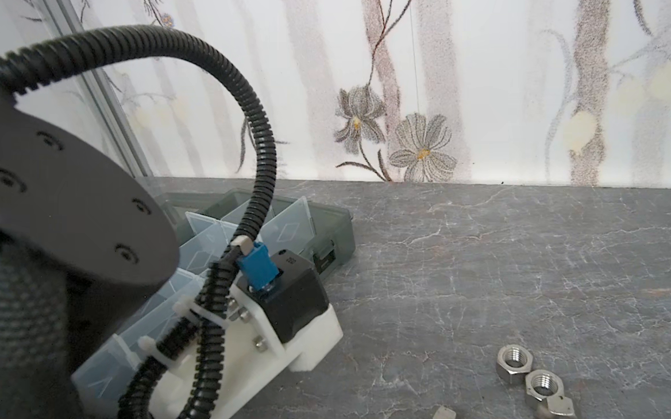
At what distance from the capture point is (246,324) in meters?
0.171

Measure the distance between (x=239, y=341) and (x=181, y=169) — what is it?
0.694 meters

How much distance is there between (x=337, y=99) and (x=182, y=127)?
323 mm

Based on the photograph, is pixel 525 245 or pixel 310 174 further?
pixel 310 174

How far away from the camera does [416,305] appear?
0.356 m

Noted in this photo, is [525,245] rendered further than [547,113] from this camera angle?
No

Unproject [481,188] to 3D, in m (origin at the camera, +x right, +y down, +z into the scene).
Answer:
(0.195, -0.025, 0.501)

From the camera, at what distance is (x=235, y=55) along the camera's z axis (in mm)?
628

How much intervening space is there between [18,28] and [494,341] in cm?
80.5

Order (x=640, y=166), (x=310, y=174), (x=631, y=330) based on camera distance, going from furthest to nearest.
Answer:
(x=310, y=174) > (x=640, y=166) > (x=631, y=330)

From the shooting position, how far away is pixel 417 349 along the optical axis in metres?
0.312

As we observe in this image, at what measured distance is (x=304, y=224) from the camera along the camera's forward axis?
0.426 meters

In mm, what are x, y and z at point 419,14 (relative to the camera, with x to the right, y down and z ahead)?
(106, -222, 485)

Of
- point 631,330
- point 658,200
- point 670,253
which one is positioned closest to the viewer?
point 631,330

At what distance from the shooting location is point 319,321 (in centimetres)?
18.2

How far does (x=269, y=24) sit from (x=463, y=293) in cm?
44.3

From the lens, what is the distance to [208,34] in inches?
24.80

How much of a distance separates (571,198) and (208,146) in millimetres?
598

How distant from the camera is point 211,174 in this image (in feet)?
2.542

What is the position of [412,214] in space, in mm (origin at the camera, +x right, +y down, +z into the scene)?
(101, 7, 493)

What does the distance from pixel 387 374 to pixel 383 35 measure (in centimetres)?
39.7

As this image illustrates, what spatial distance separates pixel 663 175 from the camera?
0.435 metres

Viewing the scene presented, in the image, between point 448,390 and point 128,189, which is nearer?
point 128,189
